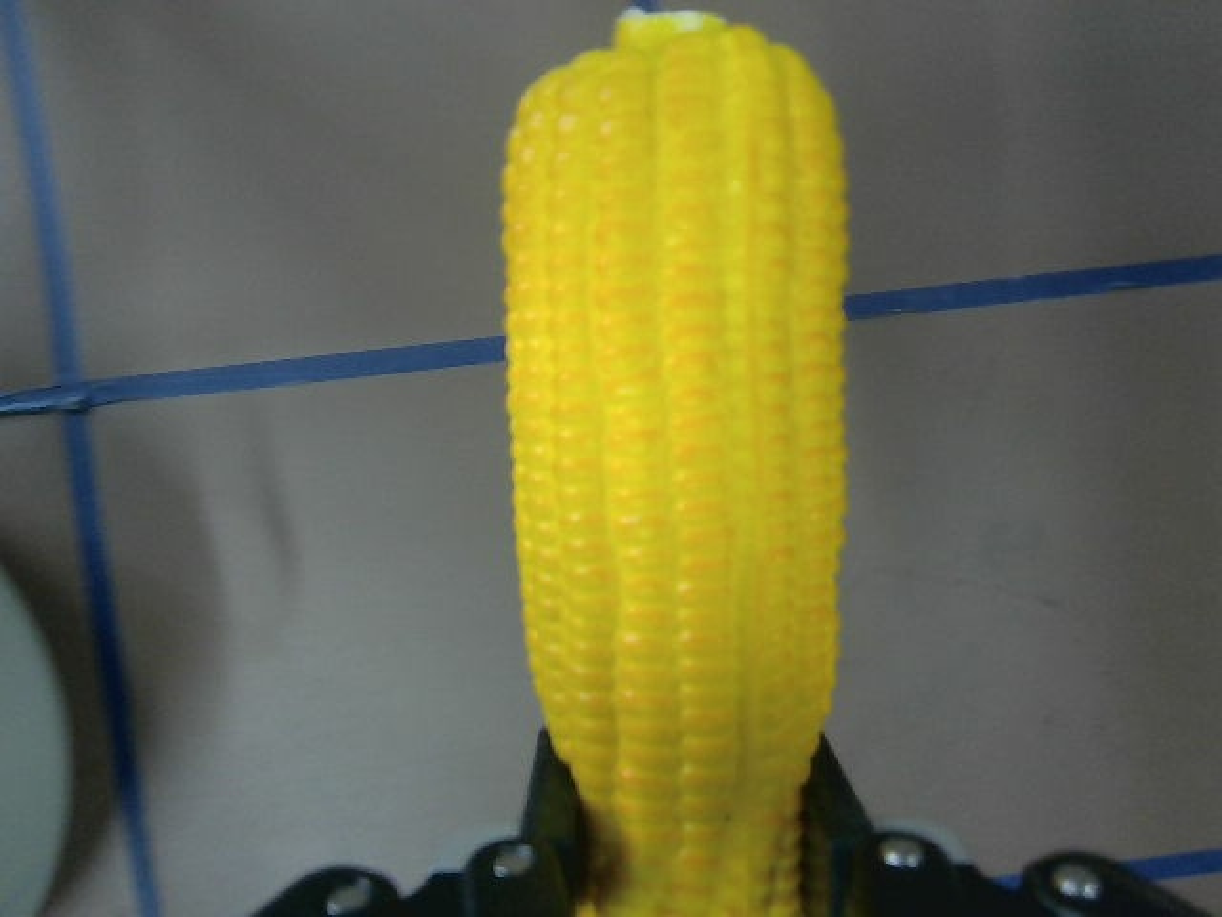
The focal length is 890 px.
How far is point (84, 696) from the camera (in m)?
0.350
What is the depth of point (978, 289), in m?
0.353
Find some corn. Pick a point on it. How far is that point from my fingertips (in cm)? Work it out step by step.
Where the fingertips would meet: pixel (681, 780), depth ≈ 16.0 cm
Corn: pixel (676, 180), depth ≈ 11.5 cm
Forward = object depth − fingertip depth = 11.5 − 16.0 = -4.5 cm
Right of the fingertips ≈ -0.4 cm
Down from the fingertips ≈ -9.4 cm
Distance = √(forward² + right² + down²) = √((-4.5)² + (-0.4)² + (-9.4)²) = 10.4 cm
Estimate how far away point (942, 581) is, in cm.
36.1
